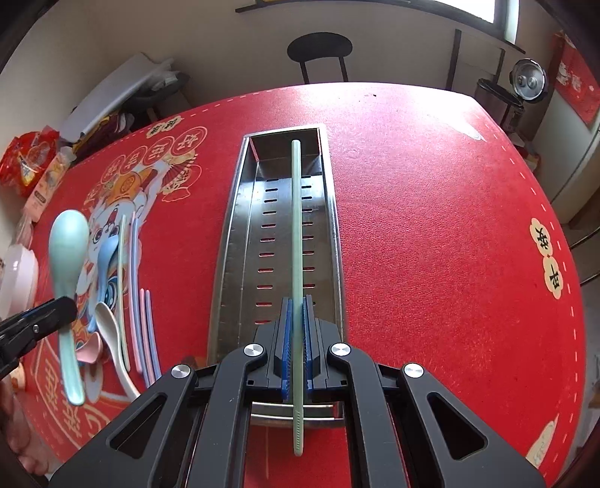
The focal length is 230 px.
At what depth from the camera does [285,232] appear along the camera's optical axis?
0.228 meters

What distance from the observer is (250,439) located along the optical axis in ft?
0.472

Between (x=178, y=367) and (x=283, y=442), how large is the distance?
0.463 feet

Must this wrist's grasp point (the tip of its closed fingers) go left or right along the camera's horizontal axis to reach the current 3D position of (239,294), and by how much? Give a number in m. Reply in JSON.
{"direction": "left", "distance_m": 0.051}

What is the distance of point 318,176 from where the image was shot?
255 millimetres

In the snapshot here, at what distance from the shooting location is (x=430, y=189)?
22.8 centimetres

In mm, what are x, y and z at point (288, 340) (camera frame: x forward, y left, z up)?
(86, 3, -35)

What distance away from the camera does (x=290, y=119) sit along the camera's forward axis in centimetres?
32.3

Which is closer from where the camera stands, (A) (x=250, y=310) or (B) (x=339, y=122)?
(A) (x=250, y=310)

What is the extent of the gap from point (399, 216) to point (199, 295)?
0.706 ft

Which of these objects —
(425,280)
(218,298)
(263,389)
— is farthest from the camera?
(425,280)

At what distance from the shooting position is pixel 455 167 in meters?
0.239

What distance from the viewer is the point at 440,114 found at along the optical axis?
0.970ft

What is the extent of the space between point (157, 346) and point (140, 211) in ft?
0.658

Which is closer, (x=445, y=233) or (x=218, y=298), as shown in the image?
(x=218, y=298)

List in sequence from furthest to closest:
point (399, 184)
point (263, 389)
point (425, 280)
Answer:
point (399, 184), point (425, 280), point (263, 389)

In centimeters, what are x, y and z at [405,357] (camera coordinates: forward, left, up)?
(15.9, -9.0, -8.8)

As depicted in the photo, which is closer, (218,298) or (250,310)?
(218,298)

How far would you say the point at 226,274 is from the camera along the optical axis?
7.03 inches

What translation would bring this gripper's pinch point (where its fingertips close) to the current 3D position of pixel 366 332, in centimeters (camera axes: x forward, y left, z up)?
(4.5, -5.7, -3.1)

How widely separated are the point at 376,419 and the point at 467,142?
0.391 meters

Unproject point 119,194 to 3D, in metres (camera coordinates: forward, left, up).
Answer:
(0.318, 0.316, 0.100)

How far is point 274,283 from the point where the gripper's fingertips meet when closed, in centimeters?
7.9

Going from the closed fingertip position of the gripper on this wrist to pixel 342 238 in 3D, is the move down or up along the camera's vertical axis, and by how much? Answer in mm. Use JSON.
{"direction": "up", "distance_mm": 48}

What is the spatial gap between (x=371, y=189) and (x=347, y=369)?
21.0cm

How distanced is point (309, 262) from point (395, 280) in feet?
0.260

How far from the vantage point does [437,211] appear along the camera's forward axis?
21.4 centimetres
